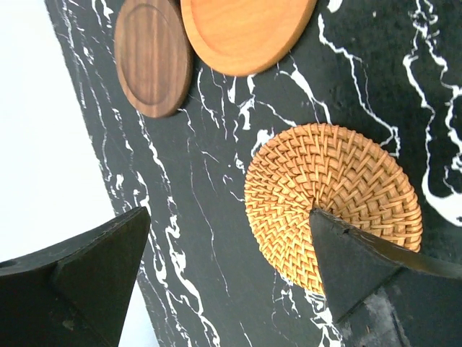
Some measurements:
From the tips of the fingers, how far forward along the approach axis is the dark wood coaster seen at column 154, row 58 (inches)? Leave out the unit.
4.5
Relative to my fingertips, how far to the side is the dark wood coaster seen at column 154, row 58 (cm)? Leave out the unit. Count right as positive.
-5.6
